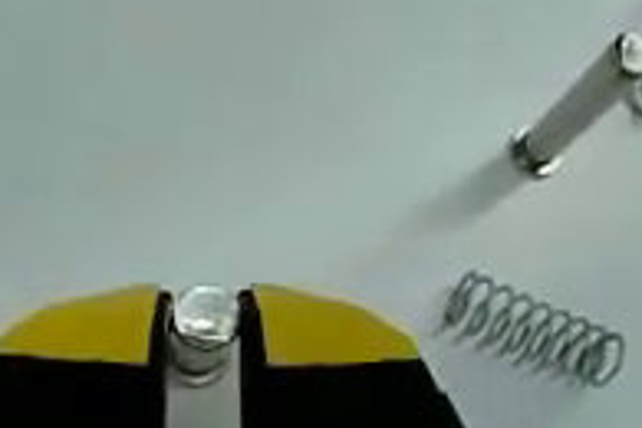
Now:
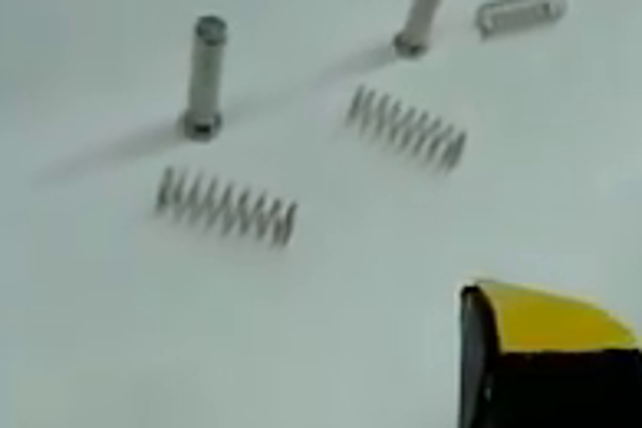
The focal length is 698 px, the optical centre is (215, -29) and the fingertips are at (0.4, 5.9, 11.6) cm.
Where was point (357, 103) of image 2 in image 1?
[459, 296]
